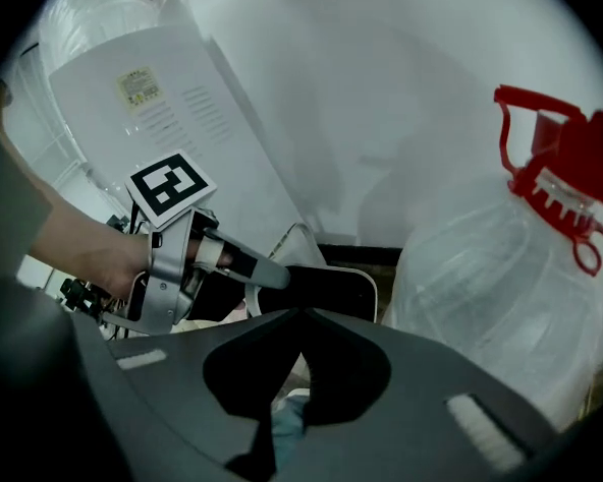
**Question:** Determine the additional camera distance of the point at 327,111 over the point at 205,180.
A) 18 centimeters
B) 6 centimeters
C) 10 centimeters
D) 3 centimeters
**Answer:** C) 10 centimeters

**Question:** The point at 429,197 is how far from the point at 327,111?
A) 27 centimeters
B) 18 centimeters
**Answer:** A) 27 centimeters

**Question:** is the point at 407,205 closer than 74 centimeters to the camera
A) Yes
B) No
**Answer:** A) Yes

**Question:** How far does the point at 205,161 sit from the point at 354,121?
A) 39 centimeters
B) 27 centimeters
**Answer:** B) 27 centimeters

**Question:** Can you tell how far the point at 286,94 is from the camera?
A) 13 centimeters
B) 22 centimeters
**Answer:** B) 22 centimeters

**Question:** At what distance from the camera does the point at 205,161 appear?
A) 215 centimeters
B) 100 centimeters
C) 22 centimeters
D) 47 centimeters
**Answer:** C) 22 centimeters

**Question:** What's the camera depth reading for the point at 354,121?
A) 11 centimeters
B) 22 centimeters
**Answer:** B) 22 centimeters

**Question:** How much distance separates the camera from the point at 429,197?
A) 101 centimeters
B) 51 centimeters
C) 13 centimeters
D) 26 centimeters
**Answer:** D) 26 centimeters

